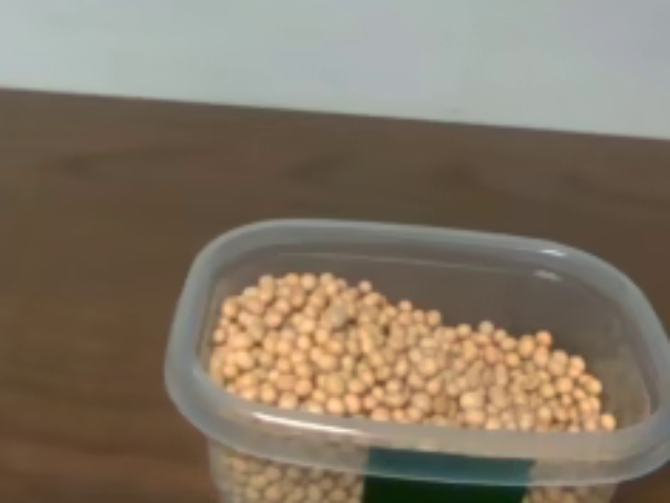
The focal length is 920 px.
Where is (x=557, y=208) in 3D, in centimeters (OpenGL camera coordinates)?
(12.3, 2.4, -51.4)

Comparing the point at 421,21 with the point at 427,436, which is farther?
the point at 421,21

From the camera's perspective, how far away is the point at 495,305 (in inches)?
13.32

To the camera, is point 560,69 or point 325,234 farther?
point 560,69

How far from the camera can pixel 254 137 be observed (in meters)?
0.57

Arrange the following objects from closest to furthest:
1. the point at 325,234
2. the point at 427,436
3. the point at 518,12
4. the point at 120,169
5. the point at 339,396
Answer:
the point at 427,436, the point at 339,396, the point at 325,234, the point at 120,169, the point at 518,12

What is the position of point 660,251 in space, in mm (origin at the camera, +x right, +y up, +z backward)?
(168, 0, -480)

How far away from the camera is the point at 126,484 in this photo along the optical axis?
0.32 meters

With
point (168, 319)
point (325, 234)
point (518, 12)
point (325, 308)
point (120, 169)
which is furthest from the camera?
point (518, 12)

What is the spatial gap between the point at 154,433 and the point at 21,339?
0.08m

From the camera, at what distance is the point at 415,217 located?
1.625 feet

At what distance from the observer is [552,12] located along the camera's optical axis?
0.57 meters

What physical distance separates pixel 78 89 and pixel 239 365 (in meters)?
0.37

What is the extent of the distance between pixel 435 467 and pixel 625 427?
0.06 metres

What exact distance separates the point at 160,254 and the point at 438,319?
0.18 m

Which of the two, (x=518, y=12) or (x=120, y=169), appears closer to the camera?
(x=120, y=169)

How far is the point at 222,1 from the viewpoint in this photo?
570 millimetres

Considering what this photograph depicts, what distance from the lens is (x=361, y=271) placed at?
342 mm

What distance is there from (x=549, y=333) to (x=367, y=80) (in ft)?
0.99

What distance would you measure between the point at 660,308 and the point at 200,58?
0.32m

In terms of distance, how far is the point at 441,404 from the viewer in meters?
0.28

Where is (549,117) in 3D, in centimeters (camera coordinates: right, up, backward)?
(14.0, 8.7, -60.5)

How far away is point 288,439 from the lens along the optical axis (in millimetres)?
255
